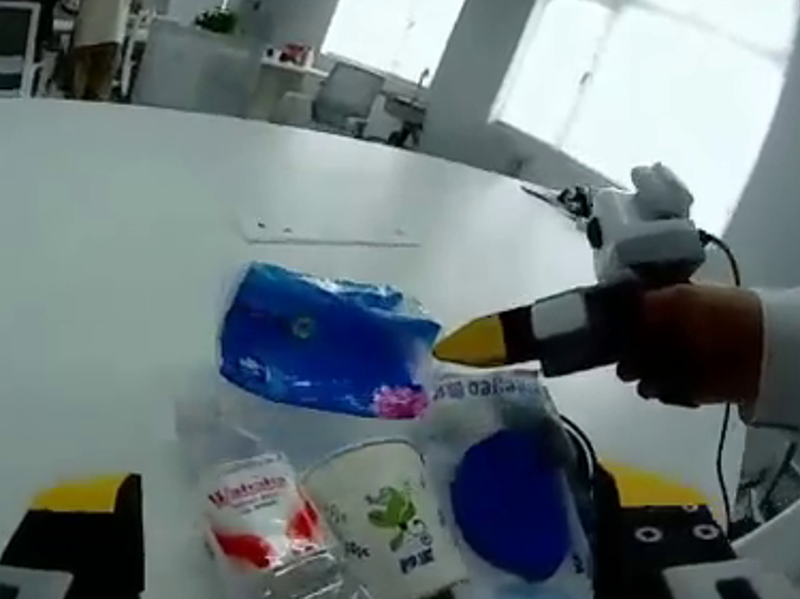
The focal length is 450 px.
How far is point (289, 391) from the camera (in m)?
0.239
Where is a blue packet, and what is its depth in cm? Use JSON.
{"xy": [308, 342], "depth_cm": 25.4}
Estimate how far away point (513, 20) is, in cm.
265.2
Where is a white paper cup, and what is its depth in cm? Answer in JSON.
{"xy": [370, 491], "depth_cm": 19.3}
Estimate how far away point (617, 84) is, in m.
2.227
